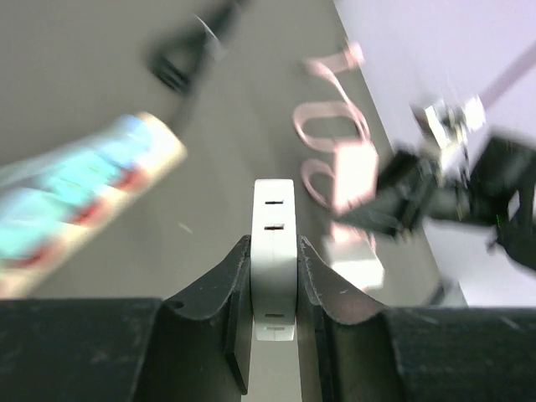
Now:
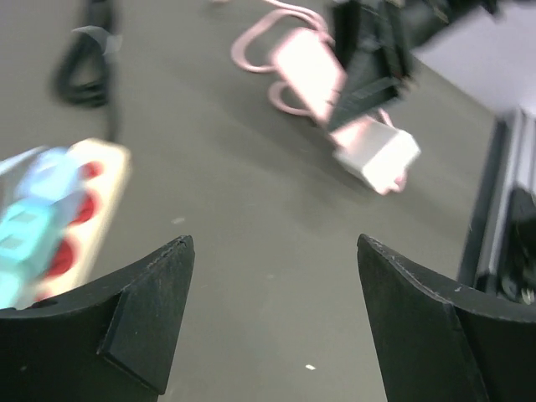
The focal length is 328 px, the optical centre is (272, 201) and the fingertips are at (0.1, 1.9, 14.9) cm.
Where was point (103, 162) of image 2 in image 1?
[159, 145]
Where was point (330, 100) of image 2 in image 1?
[351, 203]
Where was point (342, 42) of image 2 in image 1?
[387, 174]
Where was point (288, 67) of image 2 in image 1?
[344, 161]
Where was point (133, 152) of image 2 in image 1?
[188, 152]
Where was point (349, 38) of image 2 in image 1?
[394, 175]
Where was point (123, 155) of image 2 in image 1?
[179, 149]
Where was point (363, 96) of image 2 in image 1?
[373, 220]
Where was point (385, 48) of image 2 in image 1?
[411, 202]
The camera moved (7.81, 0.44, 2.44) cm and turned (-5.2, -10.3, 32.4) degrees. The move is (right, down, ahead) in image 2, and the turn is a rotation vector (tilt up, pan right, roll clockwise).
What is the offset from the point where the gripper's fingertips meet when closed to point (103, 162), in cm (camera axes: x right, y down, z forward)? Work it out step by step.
In image 1: (159, 145)
Lens distortion: small
Corrected for the turn = (159, 145) rotated by (5.2, 10.3, -32.4) degrees = (198, 170)
Shift in x = 198 - 103 = 95 px
Pixels from centre = 198 - 272 = -74 px
Depth = (focal length * move right - pixels from centre * move ahead) / shift = (328 * 7.81 - (-74) * 2.44) / 95 = (2561.68 - (-180.56)) / 95 = 2742.24 / 95 = 28.9 cm
Right of the camera ~ -15.1 cm
Down from the camera ~ -3.4 cm
From the fingertips = (right, down, depth) - fingertips = (-15.1, -3.4, 28.9) - (0.1, 1.9, 14.9) = (-15.2, -5.3, 14.0) cm
Between the fingers? no
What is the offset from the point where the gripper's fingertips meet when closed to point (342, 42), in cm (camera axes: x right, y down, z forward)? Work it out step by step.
In image 1: (387, 174)
Lens distortion: small
Corrected for the turn = (387, 174) rotated by (5.2, 10.3, -32.4) degrees = (413, 61)
Shift in x = 413 - 342 = 71 px
Pixels from centre = 413 - 272 = 141 px
Depth = (focal length * move right - pixels from centre * move ahead) / shift = (328 * 7.81 - 141 * 2.44) / 71 = (2561.68 - 344.04) / 71 = 2217.64 / 71 = 31.2 cm
Right of the camera = (x - centre x) * depth / focal length = (342 - 272) * 31.2 / 328 = 6.7 cm
Down from the camera = (y - centre y) * depth / focal length = (42 - 201) * 31.2 / 328 = -15.1 cm
From the fingertips = (right, down, depth) - fingertips = (6.7, -15.1, 31.2) - (0.1, 1.9, 14.9) = (6.6, -17.0, 16.3) cm
Between the fingers? no
